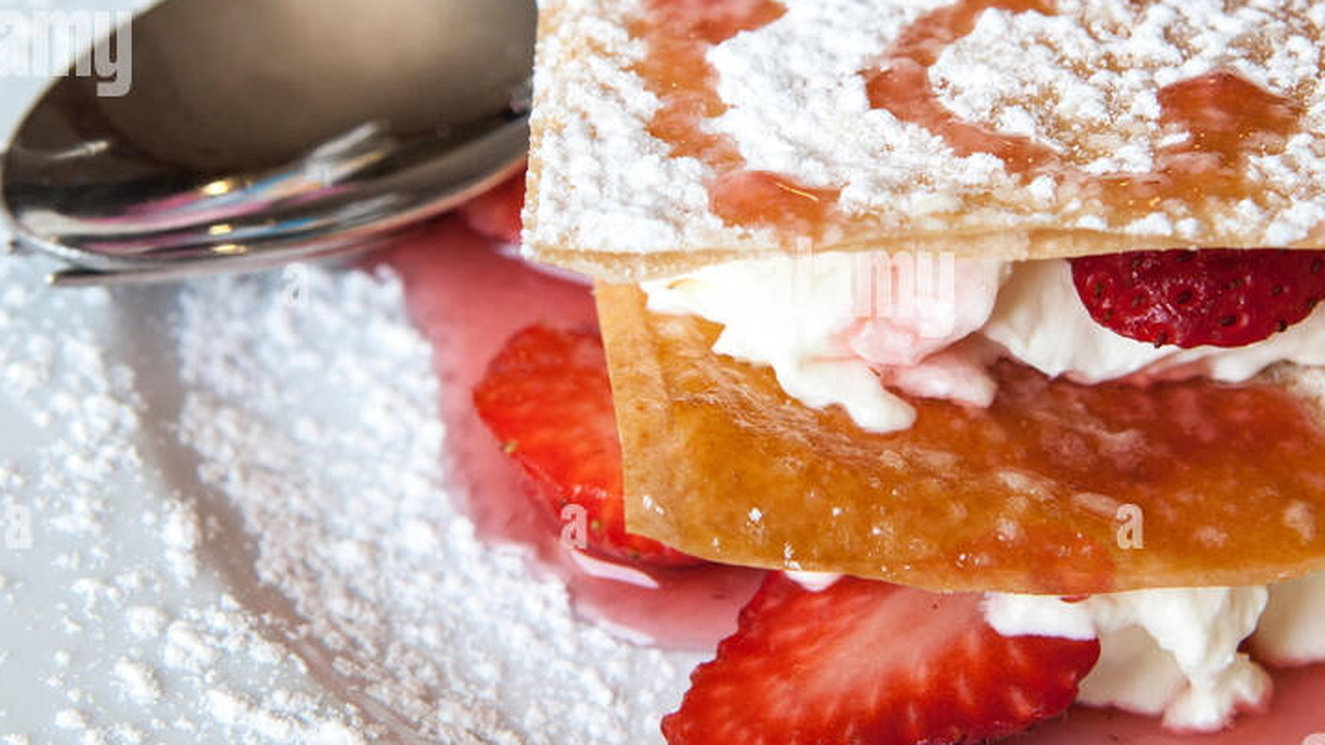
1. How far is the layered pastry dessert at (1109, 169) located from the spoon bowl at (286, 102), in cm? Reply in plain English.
Just about 10.1 cm.
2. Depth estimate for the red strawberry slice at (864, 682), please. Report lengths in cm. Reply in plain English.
I'd estimate 30.2 cm.
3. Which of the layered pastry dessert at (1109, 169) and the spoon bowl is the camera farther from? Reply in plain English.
the spoon bowl
